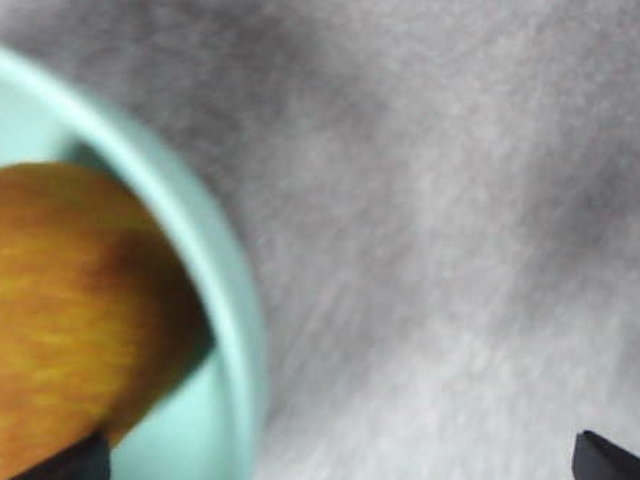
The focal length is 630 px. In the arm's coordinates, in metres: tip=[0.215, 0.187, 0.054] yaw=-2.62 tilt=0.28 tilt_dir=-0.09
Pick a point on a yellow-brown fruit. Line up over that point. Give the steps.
Yellow-brown fruit: at (27, 317)
Where the gripper would land: (372, 399)
Error right in the image: about -0.051 m
Error up in the image: about 0.029 m
Image right, in the arm's axes = (cos(yaw), sin(yaw)) = (cos(-2.62), sin(-2.62)) = (-0.867, -0.498)
Image up, in the arm's axes = (-sin(yaw), cos(yaw)) = (0.498, -0.867)
Move = error right * image right + error up * image up = -0.051 * (-0.867, -0.498) + 0.029 * (0.498, -0.867) = (0.059, 0.000) m
Goal = tip + move = (0.215, 0.187) + (0.059, 0.000) = (0.274, 0.187) m
Length of the move = sqrt(0.059^2 + 0.000^2) = 0.059 m
Lined up before the move (within 0.02 m)? 0.059 >= 0.02, so no
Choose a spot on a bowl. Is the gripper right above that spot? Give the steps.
Bowl: at (239, 375)
Where the gripper would land: (372, 399)
Error right in the image: about -0.010 m
Error up in the image: about 0.024 m
Image right, in the arm's axes = (cos(yaw), sin(yaw)) = (cos(-2.62), sin(-2.62)) = (-0.867, -0.498)
Image up, in the arm's axes = (-sin(yaw), cos(yaw)) = (0.498, -0.867)
Move = error right * image right + error up * image up = -0.010 * (-0.867, -0.498) + 0.024 * (0.498, -0.867) = (0.021, -0.016) m
Goal = tip + move = (0.215, 0.187) + (0.021, -0.016) = (0.236, 0.171) m
Length of the move = sqrt(0.021^2 + (-0.016)^2) = 0.026 m
Lined up (within 0.02 m)? 0.026 >= 0.02, so no
